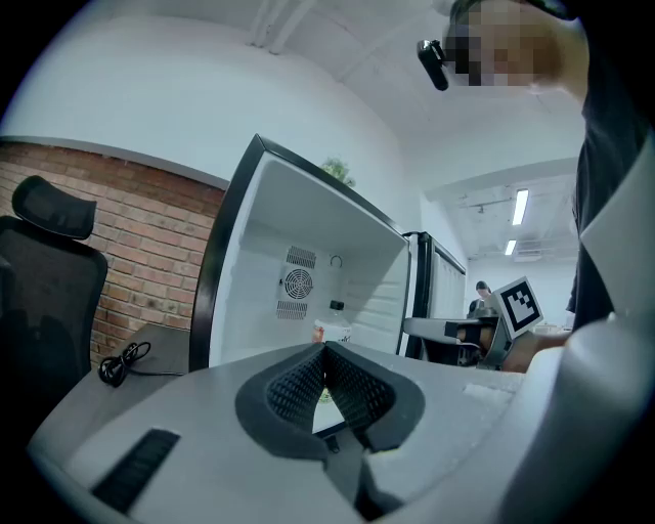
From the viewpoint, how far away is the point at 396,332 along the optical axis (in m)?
0.352

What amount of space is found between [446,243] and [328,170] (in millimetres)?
2713

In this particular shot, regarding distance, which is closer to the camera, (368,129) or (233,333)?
(233,333)

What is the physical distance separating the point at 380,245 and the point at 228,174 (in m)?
0.693

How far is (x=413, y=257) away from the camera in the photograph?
0.370 m

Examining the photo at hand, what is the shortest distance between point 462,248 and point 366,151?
160.48 inches

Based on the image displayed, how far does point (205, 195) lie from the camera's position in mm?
597

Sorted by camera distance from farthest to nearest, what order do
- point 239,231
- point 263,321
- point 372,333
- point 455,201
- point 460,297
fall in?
1. point 455,201
2. point 460,297
3. point 372,333
4. point 263,321
5. point 239,231

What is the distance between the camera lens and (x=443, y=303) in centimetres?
40.4

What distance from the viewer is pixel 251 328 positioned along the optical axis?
0.346 m

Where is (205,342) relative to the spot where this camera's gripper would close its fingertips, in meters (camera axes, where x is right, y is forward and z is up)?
(-0.136, 0.017, -0.031)

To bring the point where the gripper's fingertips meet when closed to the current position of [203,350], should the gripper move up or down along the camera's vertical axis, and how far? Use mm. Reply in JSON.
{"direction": "down", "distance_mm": 40}

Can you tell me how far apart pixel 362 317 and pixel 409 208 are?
128.8 centimetres

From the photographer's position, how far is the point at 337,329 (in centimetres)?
31.4

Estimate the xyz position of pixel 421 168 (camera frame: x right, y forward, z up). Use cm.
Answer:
(102.9, 139.0, 103.6)

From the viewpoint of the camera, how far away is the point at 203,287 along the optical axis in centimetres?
13.2

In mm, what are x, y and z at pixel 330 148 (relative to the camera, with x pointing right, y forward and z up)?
(18, 905, 768)

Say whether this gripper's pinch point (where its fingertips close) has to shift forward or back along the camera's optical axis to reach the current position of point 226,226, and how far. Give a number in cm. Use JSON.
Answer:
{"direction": "forward", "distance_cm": 3.9}

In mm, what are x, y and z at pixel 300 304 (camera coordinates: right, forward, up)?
(-77, 430, -120)

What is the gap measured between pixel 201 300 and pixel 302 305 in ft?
1.052

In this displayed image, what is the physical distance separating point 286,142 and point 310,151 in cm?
15.9

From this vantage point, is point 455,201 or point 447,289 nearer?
point 447,289

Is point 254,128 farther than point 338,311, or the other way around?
point 254,128

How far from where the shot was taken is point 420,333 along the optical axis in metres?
0.182

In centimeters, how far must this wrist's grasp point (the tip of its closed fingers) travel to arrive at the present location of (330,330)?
22.2

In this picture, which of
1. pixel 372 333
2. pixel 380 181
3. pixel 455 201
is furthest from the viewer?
pixel 455 201

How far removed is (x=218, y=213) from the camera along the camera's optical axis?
0.143 m
